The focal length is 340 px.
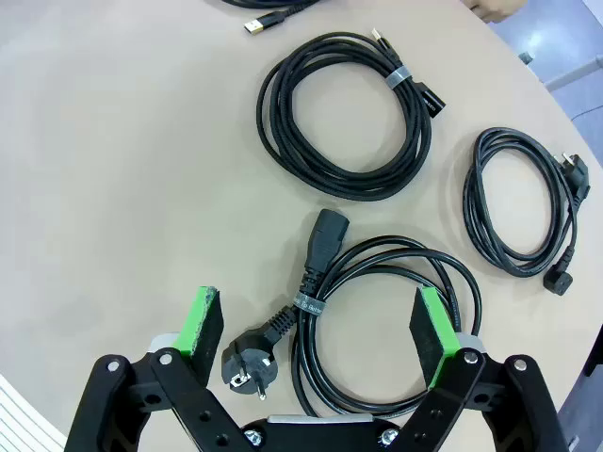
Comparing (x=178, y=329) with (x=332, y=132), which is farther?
(x=332, y=132)

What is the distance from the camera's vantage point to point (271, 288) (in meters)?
0.247

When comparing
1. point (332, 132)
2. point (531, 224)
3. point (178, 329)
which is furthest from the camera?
point (531, 224)

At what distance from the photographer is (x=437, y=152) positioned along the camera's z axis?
0.272 meters

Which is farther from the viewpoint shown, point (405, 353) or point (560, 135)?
point (560, 135)

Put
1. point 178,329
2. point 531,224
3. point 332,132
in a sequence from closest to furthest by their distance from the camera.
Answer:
point 178,329, point 332,132, point 531,224

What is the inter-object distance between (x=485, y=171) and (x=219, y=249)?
24.3cm

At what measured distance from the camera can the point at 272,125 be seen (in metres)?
0.237

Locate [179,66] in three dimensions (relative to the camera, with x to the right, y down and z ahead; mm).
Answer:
(-100, -137, 241)

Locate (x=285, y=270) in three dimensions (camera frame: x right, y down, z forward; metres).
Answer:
(-0.012, 0.026, 0.249)

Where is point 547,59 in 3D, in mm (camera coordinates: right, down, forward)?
(1373, -982, 1364)

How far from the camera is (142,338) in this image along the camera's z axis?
0.754 feet

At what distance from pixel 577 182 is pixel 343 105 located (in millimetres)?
265

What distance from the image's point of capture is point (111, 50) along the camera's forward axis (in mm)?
231

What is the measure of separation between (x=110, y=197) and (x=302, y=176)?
0.483 ft

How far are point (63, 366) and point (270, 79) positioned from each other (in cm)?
28.7

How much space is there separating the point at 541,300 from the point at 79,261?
1.403 ft

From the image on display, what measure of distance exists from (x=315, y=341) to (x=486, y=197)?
0.198 metres

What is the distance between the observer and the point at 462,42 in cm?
28.4

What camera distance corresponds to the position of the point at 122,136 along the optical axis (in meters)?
0.232

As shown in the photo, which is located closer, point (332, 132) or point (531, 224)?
point (332, 132)

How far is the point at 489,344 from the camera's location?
27.5cm

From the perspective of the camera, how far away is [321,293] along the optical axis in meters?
0.239
